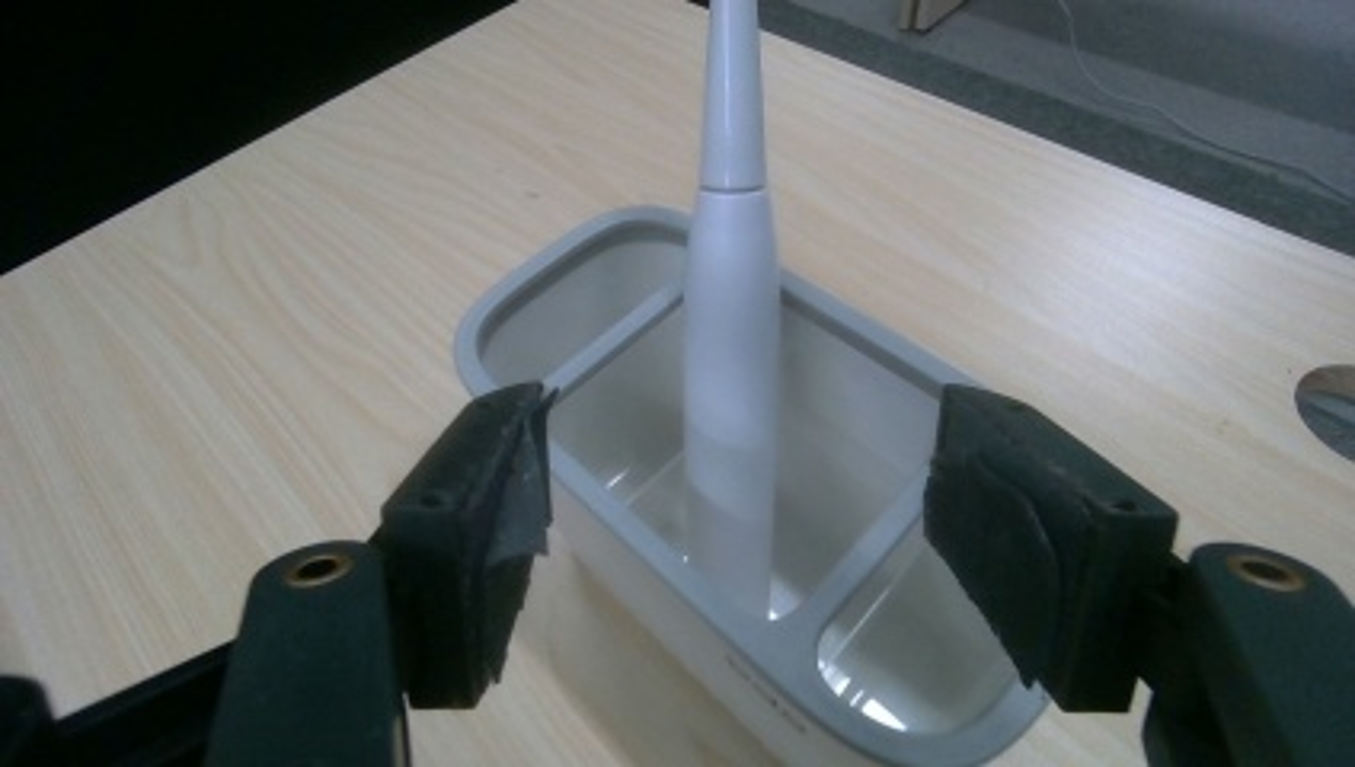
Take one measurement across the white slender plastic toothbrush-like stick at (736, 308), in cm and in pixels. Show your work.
True span ~ 2.1 cm
Edges: (688, 308), (778, 308)
Span in pixels = 778 - 688 = 90 px
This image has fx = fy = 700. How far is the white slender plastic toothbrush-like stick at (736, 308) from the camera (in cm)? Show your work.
Depth = focal length * true span / span in pixels = 700 * 2.1 / 90 = 16.3 cm
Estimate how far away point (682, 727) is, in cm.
22.1
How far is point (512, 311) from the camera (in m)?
0.182
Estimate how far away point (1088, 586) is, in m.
0.068
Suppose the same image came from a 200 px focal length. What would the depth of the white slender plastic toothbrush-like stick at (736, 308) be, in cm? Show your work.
Depth = focal length * true span / span in pixels = 200 * 2.1 / 90 = 4.7 cm
